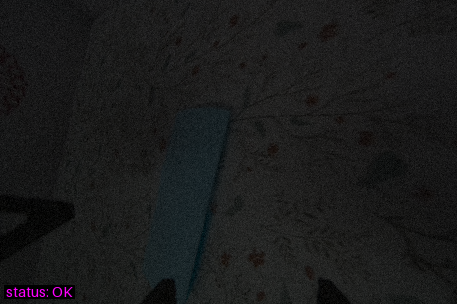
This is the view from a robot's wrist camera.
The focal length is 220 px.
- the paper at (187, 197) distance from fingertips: 6.7 inches.
